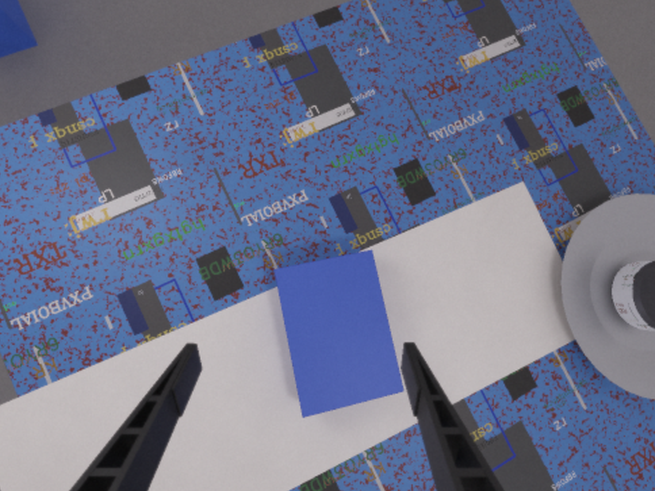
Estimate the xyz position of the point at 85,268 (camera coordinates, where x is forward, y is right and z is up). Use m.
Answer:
(0.363, -0.266, -0.025)

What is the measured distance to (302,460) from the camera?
364mm

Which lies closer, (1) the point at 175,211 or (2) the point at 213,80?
(1) the point at 175,211

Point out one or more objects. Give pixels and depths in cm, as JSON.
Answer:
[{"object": "box", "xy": [337, 333], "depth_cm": 34.4}, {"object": "plate", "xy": [590, 291], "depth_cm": 42.8}, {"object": "can", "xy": [643, 295], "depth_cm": 39.7}]

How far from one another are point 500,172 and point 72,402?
56.3cm

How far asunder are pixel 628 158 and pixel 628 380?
29.2cm

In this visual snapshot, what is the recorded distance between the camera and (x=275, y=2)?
57.94 inches

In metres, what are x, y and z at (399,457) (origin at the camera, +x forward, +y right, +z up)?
(0.377, 0.081, -0.239)

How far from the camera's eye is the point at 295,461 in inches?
14.30

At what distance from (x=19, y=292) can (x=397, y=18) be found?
562 mm

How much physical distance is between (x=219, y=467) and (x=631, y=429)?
489 millimetres

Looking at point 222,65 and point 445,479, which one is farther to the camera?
point 222,65

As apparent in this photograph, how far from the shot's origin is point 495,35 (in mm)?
466

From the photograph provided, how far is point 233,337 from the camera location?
0.372 metres

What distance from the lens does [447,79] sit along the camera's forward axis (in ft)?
1.469

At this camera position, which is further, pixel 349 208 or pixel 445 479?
pixel 349 208

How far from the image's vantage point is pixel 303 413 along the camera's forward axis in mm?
330

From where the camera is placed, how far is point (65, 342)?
0.351 meters
